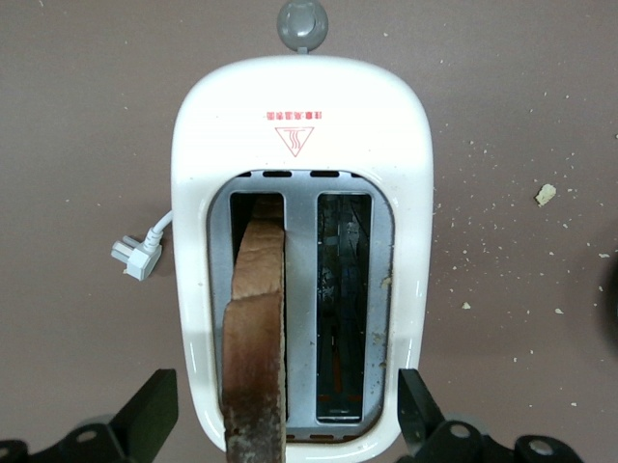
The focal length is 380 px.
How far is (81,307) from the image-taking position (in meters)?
0.369

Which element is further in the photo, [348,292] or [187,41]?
[187,41]

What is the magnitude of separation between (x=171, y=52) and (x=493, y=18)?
0.263m

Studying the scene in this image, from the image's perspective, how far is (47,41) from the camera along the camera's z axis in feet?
1.012

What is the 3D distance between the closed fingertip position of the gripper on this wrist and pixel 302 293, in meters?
0.042

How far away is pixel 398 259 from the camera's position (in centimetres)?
18.0

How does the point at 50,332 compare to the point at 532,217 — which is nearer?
the point at 532,217

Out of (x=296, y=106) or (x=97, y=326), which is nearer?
(x=296, y=106)

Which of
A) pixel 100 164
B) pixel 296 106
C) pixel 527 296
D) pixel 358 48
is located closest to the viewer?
pixel 296 106

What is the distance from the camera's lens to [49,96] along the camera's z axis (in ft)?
1.047

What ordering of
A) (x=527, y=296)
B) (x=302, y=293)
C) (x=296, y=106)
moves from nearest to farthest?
(x=296, y=106), (x=302, y=293), (x=527, y=296)

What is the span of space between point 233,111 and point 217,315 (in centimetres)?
10.1

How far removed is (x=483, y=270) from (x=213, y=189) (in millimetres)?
277

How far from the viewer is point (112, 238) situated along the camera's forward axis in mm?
350

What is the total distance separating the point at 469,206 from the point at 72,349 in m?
0.416

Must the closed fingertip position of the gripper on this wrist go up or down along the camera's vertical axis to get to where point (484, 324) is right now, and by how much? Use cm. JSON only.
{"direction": "down", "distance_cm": 2.5}

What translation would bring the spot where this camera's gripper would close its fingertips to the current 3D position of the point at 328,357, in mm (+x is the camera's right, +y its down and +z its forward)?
(20, 7, 47)

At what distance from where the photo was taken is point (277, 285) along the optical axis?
0.143 metres

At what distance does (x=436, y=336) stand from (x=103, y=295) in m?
0.331

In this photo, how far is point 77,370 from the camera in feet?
1.273

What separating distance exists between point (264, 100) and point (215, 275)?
0.284ft

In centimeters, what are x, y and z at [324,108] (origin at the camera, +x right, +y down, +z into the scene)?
(0.6, -5.5, 16.3)

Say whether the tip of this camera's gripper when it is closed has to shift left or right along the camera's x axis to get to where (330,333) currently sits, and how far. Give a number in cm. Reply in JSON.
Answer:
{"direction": "right", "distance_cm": 2.1}

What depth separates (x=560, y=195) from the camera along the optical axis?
0.331m

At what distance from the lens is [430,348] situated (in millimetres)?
372

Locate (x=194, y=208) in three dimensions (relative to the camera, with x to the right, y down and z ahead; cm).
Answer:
(-5.5, -1.2, 17.5)

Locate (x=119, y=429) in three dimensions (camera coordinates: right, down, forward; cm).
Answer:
(-5.9, 5.9, 11.3)
